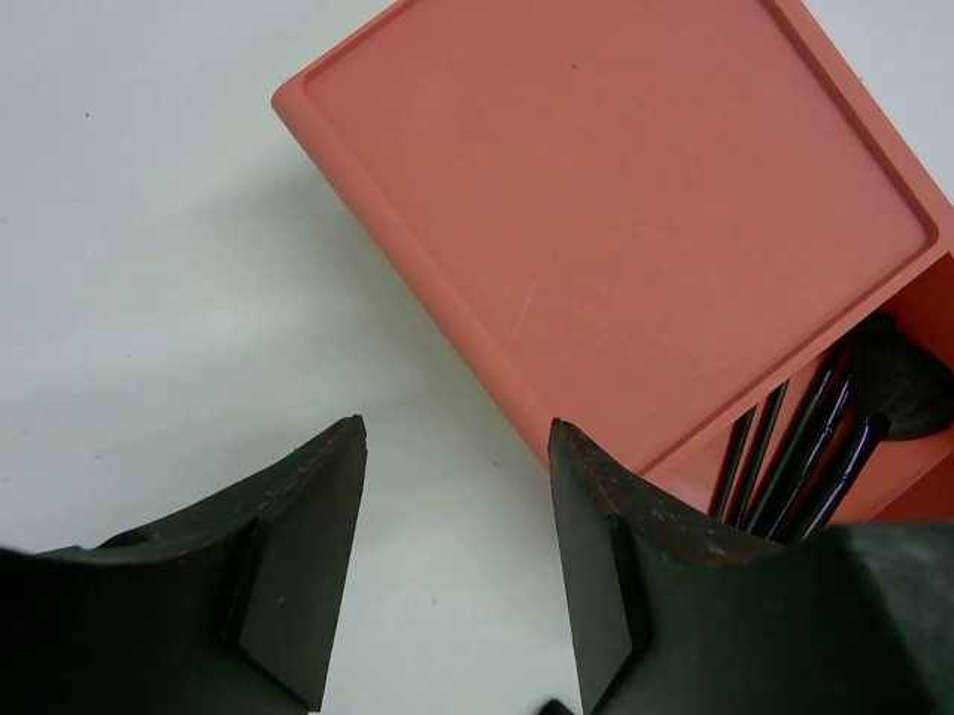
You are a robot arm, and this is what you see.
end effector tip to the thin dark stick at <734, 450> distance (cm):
19
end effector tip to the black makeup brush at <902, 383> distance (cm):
25
